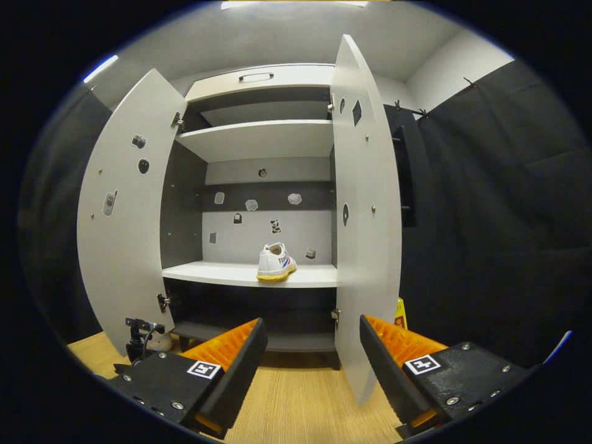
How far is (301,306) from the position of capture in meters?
0.66

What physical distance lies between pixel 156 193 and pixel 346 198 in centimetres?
46.3

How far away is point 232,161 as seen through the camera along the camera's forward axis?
0.72 meters

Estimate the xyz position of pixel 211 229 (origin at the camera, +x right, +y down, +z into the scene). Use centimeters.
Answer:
(-32.4, 3.2, 70.9)

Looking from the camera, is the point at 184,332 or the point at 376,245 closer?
the point at 376,245

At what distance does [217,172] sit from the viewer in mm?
720

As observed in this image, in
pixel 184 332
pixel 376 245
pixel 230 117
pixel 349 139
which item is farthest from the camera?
pixel 230 117

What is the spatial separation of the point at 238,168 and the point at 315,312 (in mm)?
670

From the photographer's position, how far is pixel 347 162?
1.032 ft

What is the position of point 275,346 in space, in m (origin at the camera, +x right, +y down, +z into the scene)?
(-0.056, 0.347, 0.396)

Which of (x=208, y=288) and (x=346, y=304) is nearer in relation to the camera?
(x=346, y=304)

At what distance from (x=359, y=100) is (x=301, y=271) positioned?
1.588ft

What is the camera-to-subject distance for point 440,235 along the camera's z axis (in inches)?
30.11

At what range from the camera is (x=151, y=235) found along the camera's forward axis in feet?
1.32

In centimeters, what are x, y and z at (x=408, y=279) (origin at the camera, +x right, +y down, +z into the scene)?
(51.8, 30.2, 76.8)

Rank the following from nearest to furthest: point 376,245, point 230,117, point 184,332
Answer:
point 376,245 < point 184,332 < point 230,117

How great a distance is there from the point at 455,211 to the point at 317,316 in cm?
78.6

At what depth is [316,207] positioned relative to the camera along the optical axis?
0.71 meters

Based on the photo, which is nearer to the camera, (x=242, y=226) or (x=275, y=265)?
(x=275, y=265)

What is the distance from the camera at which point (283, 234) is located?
70.7 centimetres

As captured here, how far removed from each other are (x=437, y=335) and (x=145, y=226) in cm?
125.2

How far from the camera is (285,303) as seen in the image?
0.66 metres

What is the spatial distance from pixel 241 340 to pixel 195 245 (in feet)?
2.09
